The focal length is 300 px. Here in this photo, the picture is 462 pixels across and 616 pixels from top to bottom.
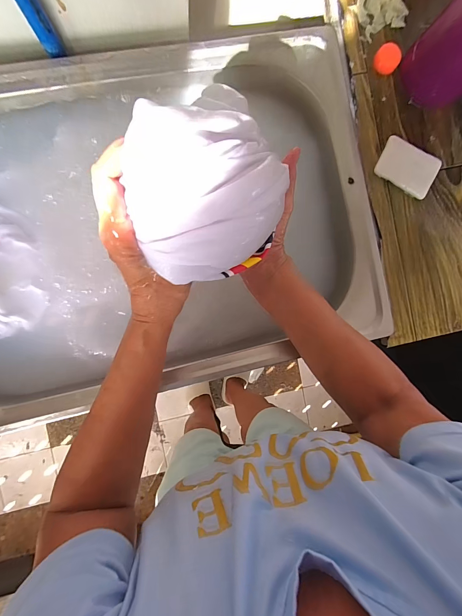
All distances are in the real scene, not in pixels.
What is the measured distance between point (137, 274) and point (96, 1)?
0.33m

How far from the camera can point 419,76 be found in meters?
0.38

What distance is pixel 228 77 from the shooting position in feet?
1.24

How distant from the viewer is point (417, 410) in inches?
11.48

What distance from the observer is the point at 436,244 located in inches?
16.15

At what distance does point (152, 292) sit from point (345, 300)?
281 mm

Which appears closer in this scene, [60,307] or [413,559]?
[413,559]

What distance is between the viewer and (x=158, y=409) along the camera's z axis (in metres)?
1.19

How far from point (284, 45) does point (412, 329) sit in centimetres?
40.2

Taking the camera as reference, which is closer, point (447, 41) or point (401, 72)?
point (447, 41)

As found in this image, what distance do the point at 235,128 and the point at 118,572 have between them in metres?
0.31

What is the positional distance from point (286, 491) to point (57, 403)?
0.28 m

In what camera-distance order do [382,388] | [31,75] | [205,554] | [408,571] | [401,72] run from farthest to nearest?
[401,72] > [31,75] > [382,388] > [205,554] > [408,571]

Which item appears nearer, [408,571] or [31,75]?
[408,571]

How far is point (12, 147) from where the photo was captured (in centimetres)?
36.9

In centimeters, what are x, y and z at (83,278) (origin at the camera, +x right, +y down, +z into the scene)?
(-18.6, -3.7, 38.0)

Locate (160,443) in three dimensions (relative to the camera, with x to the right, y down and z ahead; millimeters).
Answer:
(-277, 535, 1189)

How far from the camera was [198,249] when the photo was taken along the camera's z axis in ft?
0.69

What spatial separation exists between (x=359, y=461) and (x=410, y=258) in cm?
29.4

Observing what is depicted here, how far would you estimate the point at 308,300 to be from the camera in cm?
32.6

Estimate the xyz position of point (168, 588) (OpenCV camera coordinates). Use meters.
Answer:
(-0.034, 0.155, 0.166)

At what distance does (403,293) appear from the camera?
16.03 inches

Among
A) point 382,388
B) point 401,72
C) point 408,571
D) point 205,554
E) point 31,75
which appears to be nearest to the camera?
point 408,571
